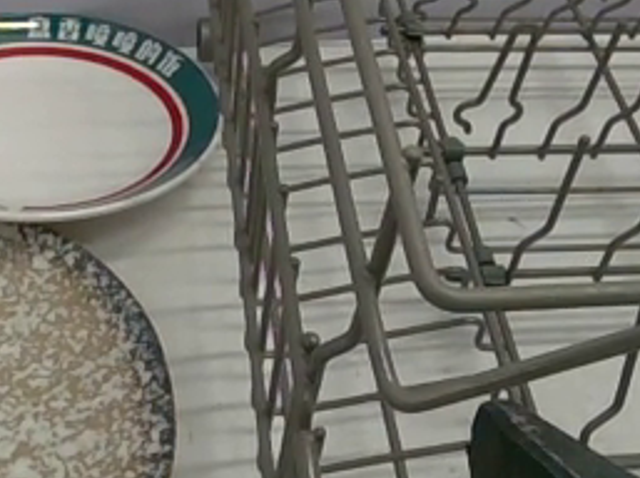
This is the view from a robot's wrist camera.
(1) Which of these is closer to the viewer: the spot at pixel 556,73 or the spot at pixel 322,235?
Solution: The spot at pixel 322,235 is nearer the lens.
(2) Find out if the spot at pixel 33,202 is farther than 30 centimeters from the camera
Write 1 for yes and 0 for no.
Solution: 1
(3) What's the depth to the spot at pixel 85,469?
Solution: The camera is 39.7 centimeters from the spot at pixel 85,469.
